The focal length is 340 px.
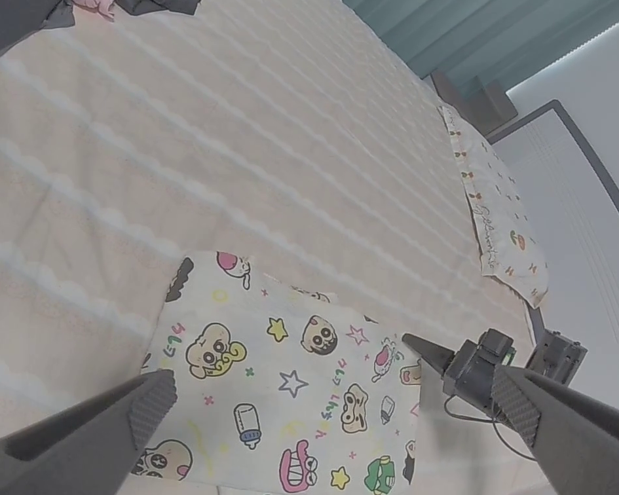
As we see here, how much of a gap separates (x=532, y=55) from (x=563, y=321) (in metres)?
1.404

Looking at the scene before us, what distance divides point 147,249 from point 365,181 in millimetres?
414

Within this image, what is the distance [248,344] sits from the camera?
300 mm

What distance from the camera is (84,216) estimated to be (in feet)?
0.872

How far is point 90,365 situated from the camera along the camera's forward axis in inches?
8.93

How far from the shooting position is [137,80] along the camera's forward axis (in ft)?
1.150

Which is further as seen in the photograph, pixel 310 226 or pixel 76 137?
pixel 310 226

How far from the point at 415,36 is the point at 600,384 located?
5.402ft

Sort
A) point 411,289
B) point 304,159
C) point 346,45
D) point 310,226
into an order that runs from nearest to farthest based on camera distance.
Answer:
point 310,226
point 304,159
point 411,289
point 346,45

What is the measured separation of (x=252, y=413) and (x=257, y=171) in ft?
0.930

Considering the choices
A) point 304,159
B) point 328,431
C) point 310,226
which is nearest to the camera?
point 328,431

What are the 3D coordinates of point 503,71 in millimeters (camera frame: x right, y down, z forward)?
(1062, -951, 1529)

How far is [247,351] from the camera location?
298 mm

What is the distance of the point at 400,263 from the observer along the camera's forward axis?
575 mm

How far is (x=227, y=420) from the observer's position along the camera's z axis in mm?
267

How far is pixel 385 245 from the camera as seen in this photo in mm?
565

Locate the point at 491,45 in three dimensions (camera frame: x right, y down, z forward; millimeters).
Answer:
(938, -1028, 1414)

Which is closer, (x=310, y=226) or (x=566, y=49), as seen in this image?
(x=310, y=226)

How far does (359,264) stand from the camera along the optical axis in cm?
49.7

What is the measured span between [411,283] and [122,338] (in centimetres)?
45.5

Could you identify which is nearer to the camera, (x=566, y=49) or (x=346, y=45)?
(x=346, y=45)

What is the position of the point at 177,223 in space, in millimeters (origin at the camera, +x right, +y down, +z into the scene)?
(-131, -22, 328)

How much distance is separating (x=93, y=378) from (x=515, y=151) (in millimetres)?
1717
